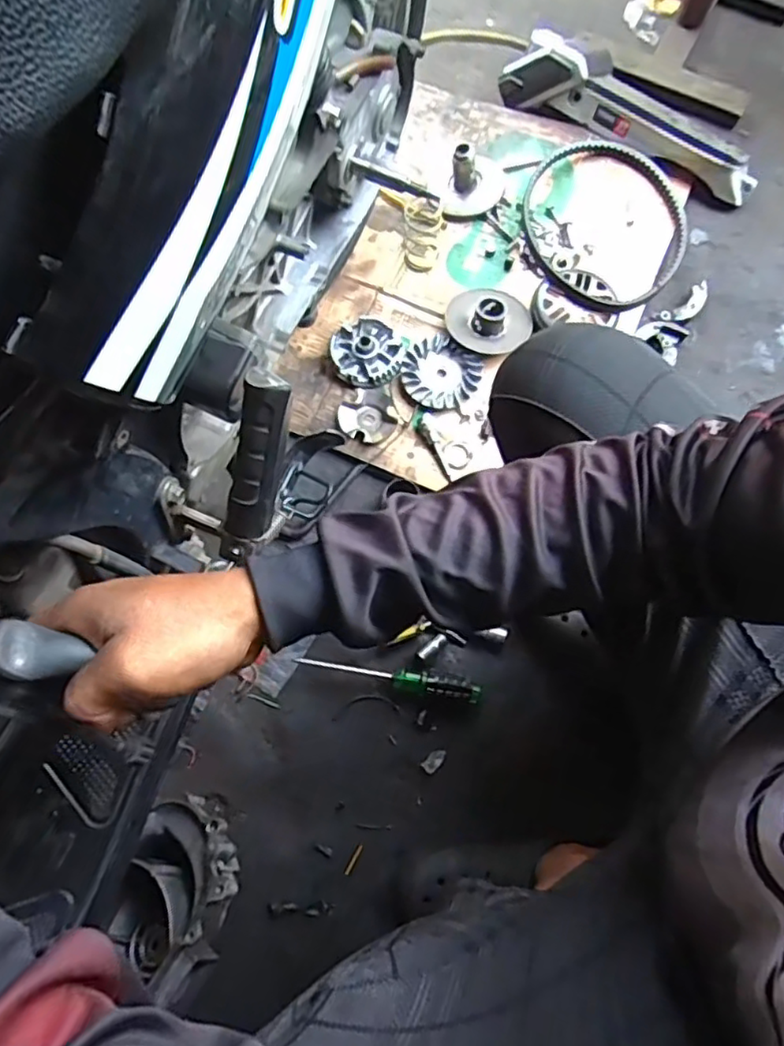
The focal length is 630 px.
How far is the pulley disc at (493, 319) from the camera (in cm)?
87.6
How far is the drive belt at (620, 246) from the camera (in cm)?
90.7
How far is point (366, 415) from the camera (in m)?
0.844
